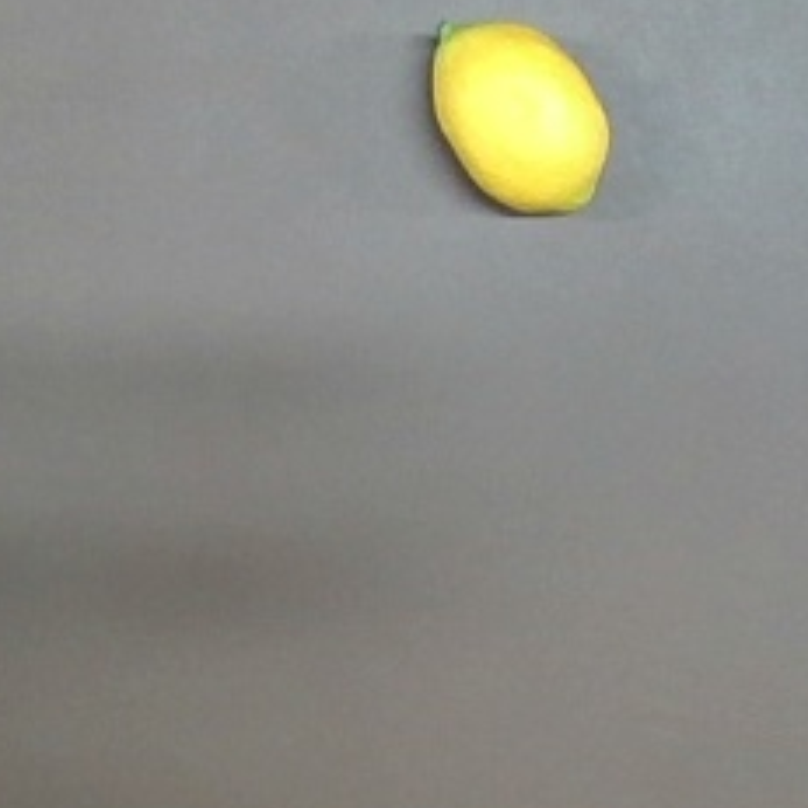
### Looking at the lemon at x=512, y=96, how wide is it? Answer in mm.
About 65 millimetres, judging by the image.

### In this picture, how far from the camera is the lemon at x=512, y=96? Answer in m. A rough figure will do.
I'd estimate 0.53 metres.

